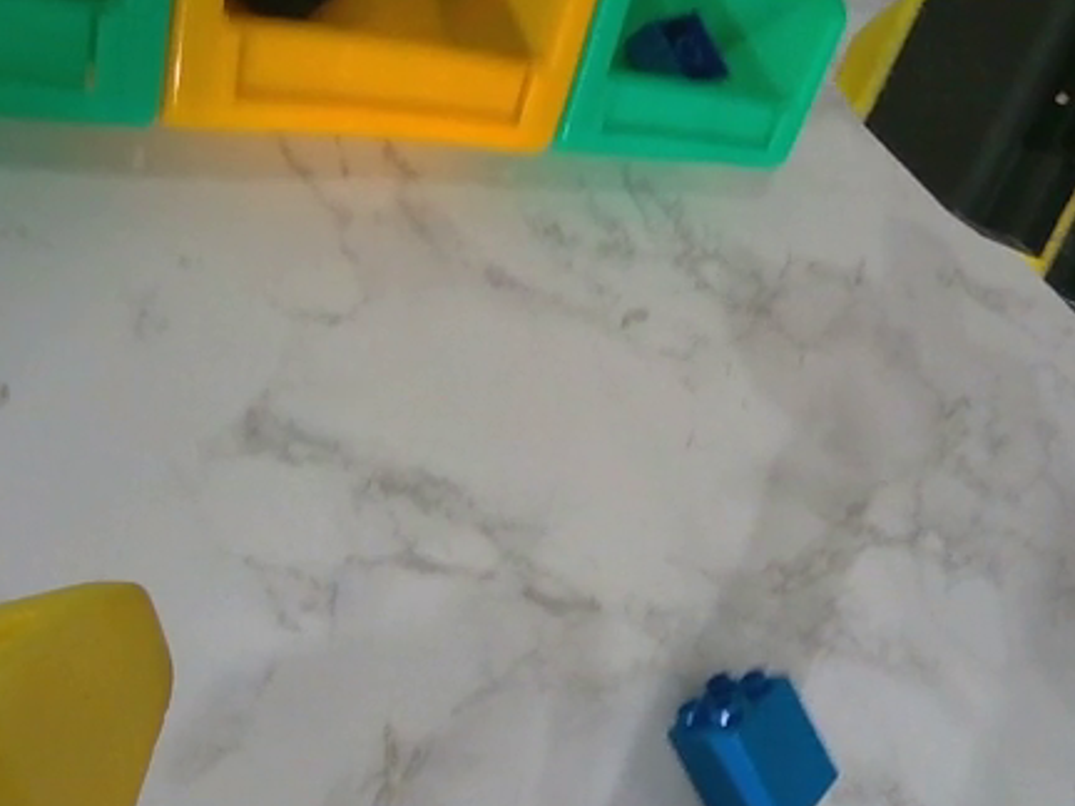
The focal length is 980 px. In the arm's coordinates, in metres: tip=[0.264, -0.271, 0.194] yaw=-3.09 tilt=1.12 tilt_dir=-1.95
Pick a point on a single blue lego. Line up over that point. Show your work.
Single blue lego: at (752, 752)
Where the gripper would land: (135, 718)
Offset right in the picture ≈ 0.167 m
Offset up in the picture ≈ -0.001 m
Picture right, in the arm's axes = (cos(yaw), sin(yaw)) = (cos(-3.09), sin(-3.09)) = (-0.999, -0.052)
Picture up, in the arm's axes = (-sin(yaw), cos(yaw)) = (0.052, -0.999)
Move = offset right · picture right + offset up · picture up = 0.167 · (-0.999, -0.052) + (-0.001) · (0.052, -0.999) = (-0.167, -0.008) m
Target = tip + move = (0.264, -0.271) + (-0.167, -0.008) = (0.097, -0.279) m
Length of the move = √((-0.167)² + (-0.008)²) = 0.167 m
Lined up already (within 0.02 m)? 0.167 ≥ 0.02, so no
